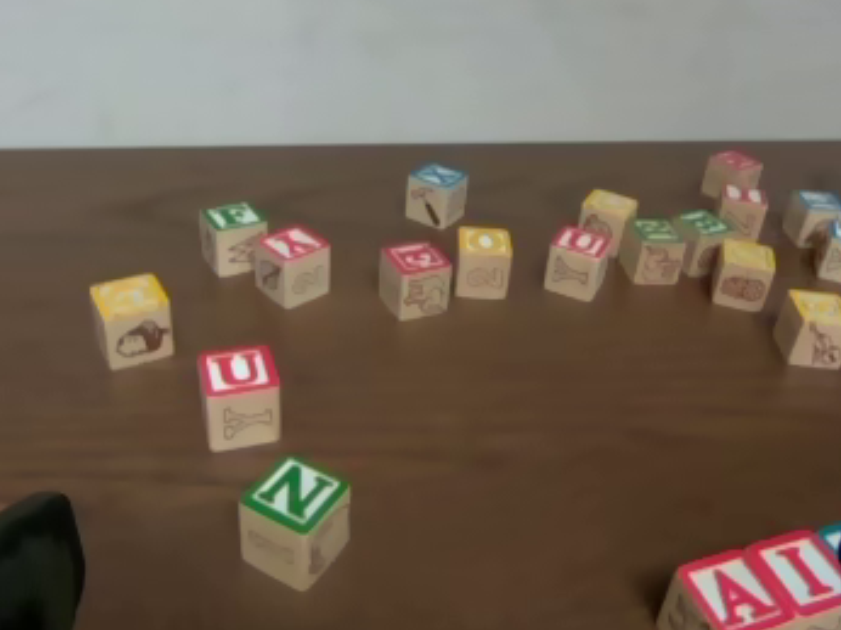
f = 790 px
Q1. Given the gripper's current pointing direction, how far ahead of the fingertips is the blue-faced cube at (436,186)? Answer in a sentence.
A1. The gripper's remaining advance to be level with the blue-faced cube at (436,186) is 40.4cm.

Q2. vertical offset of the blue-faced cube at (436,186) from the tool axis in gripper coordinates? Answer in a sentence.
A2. In the end effector's frame, the vertical correction needed to align with the blue-faced cube at (436,186) is 10.9cm down.

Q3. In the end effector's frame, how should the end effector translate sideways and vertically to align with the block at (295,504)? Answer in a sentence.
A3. To line the gripper up with the block at (295,504) in its own frame, it should move 5.5cm to the left and 12.5cm down.

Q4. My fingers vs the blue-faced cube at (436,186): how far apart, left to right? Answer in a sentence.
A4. The arm's lateral step to align the jaws with the blue-faced cube at (436,186) is 1.3cm to the left.

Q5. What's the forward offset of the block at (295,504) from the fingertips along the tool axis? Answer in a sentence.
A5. Depth-wise, along the approach, the block at (295,504) lies in front of the fingers by 13.7cm.

